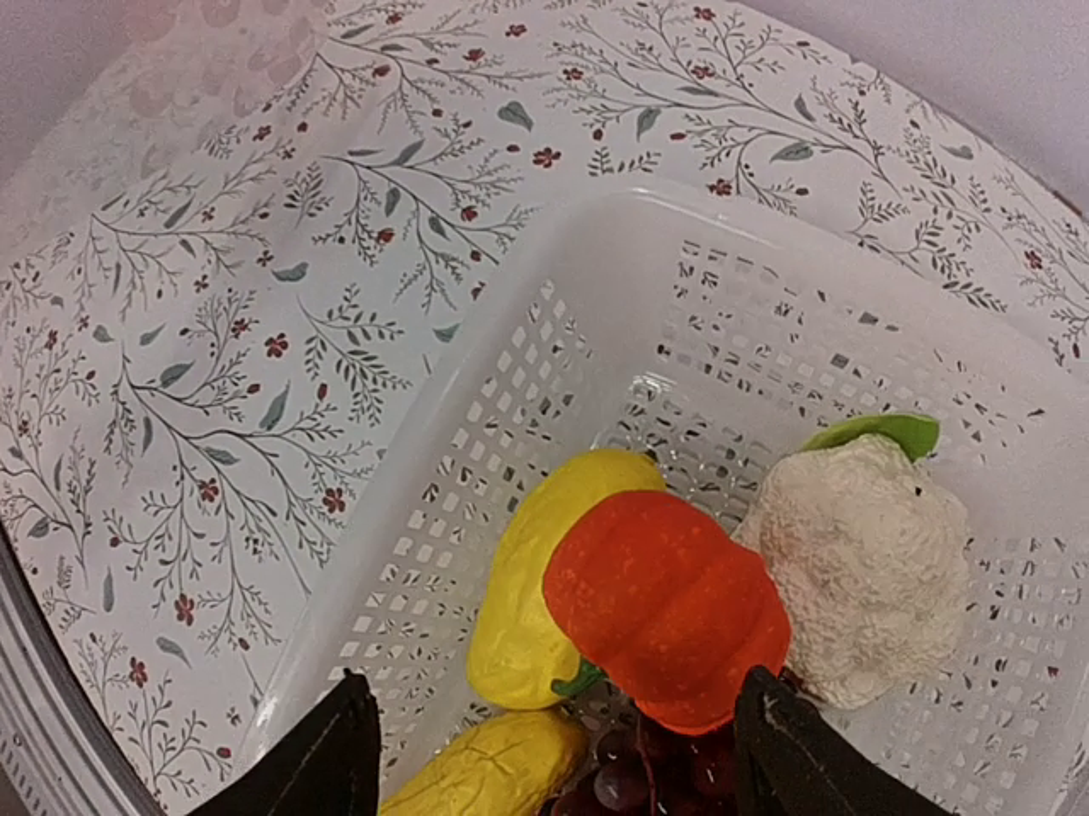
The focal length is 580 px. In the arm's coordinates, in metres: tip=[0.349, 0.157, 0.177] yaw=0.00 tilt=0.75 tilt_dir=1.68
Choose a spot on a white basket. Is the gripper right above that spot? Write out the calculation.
White basket: pixel (674, 323)
Going straight down, the gripper lands at: (576, 660)
Error right in the image: about 0.042 m
Error up in the image: about 0.129 m
Image right, in the arm's axes = (cos(yaw), sin(yaw)) = (cos(0.00), sin(0.00)) = (1.000, 0.000)
Image up, in the arm's axes = (-sin(yaw), cos(yaw)) = (0.000, 1.000)
Move = error right * image right + error up * image up = 0.042 * (1.000, 0.000) + 0.129 * (0.000, 1.000) = (0.042, 0.129) m
Goal = tip + move = (0.349, 0.157) + (0.042, 0.129) = (0.391, 0.286) m
Length of the move = sqrt(0.042^2 + 0.129^2) = 0.136 m
Lined up (within 0.02 m)? 0.136 >= 0.02, so no
